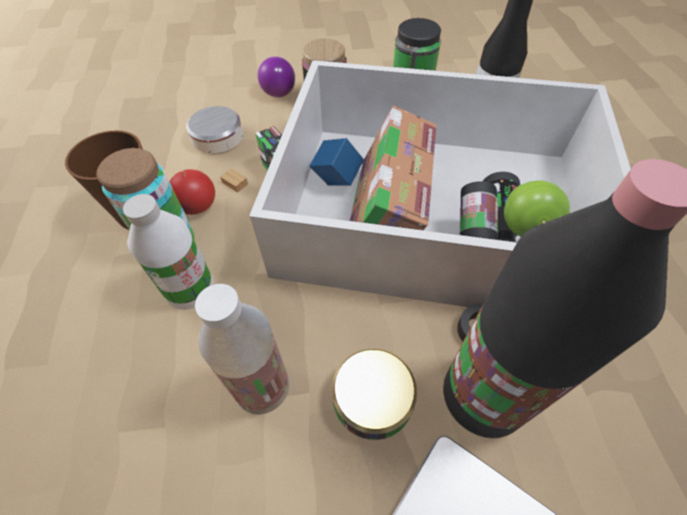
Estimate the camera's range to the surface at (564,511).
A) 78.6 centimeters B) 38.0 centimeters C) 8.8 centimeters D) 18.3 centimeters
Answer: B) 38.0 centimeters
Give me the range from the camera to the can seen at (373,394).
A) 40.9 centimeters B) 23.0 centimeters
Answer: A) 40.9 centimeters
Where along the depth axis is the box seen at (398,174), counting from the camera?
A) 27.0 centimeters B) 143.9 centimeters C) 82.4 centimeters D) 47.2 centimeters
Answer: D) 47.2 centimeters
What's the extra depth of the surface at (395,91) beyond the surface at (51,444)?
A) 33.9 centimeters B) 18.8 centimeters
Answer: B) 18.8 centimeters
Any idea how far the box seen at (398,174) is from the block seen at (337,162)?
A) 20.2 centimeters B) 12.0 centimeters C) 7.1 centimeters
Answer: B) 12.0 centimeters
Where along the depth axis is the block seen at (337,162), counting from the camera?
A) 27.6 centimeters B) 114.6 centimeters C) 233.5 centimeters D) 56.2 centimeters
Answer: D) 56.2 centimeters
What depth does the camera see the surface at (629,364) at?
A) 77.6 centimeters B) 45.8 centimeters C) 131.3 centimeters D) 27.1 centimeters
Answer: B) 45.8 centimeters
